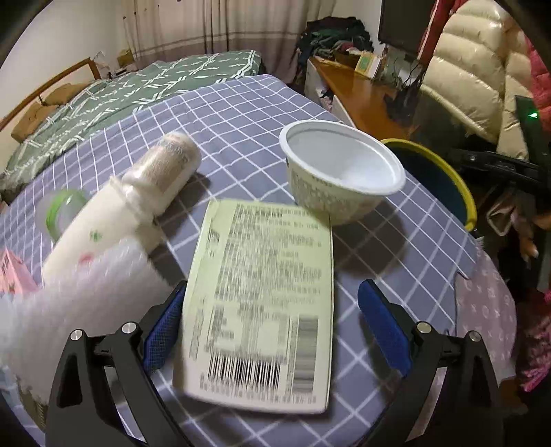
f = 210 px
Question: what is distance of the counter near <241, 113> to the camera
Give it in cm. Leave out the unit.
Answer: 25.4

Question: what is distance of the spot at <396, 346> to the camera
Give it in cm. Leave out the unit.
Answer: 6.3

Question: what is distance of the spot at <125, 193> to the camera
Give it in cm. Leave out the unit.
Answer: 9.8

